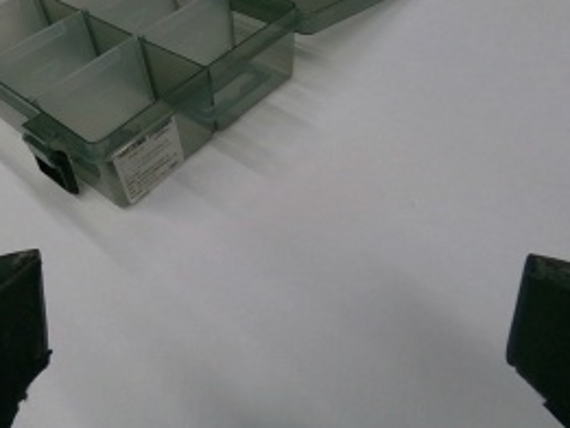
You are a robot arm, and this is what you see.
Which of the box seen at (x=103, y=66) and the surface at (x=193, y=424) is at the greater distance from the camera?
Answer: the box seen at (x=103, y=66)
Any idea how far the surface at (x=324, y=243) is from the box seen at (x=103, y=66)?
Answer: approx. 13.3 centimetres
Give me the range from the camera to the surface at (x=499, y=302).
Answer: approx. 18.0 centimetres
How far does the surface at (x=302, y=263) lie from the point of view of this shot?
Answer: approx. 19.4 centimetres
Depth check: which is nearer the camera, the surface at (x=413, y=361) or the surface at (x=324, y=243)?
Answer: the surface at (x=413, y=361)
